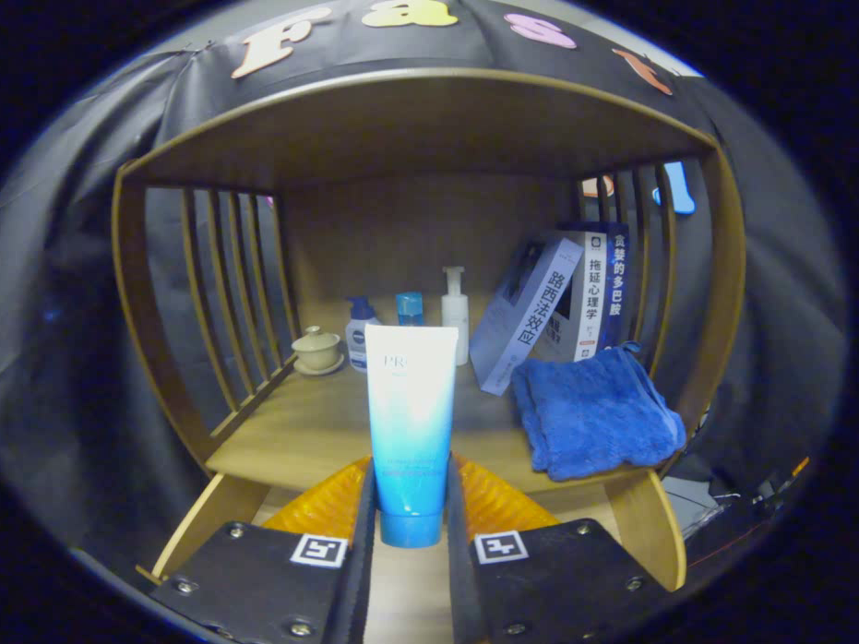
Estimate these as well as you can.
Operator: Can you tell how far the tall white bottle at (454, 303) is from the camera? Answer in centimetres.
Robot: about 44.7 cm
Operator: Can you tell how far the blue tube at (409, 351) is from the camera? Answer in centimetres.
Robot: about 12.2 cm
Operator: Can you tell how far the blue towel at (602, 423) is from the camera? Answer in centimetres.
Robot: about 24.1 cm
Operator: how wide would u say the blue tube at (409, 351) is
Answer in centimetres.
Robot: about 3.4 cm
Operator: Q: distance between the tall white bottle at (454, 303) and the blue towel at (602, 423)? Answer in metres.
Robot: about 0.286 m
